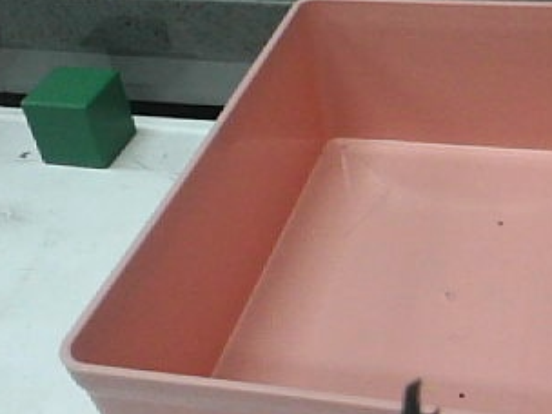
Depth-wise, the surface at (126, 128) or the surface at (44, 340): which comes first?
the surface at (44, 340)
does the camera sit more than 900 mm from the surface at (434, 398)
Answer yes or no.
no
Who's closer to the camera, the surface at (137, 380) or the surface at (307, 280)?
the surface at (137, 380)
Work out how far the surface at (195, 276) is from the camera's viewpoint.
about 439 mm
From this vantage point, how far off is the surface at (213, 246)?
about 456 mm
